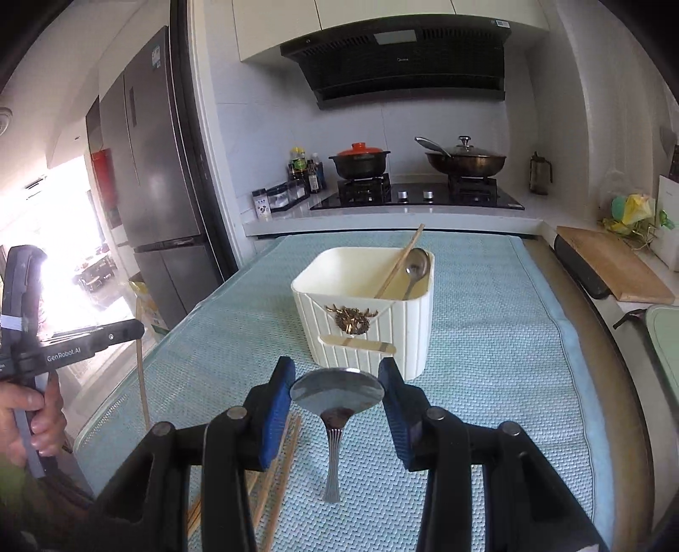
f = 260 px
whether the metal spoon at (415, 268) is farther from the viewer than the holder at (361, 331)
yes
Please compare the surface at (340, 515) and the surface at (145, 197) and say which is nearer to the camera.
the surface at (340, 515)
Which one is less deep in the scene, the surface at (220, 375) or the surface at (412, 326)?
That's the surface at (412, 326).
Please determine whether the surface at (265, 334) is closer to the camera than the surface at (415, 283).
no
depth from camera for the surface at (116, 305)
The surface at (116, 305) sits about 294.1 centimeters away.
